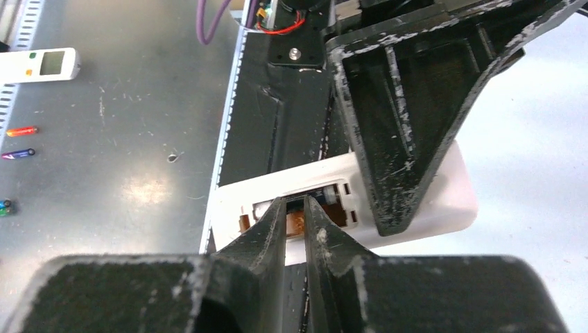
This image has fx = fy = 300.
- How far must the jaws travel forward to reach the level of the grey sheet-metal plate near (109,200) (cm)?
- The grey sheet-metal plate near (109,200) is 12.7 centimeters ahead.
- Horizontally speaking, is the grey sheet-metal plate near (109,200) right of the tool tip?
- No
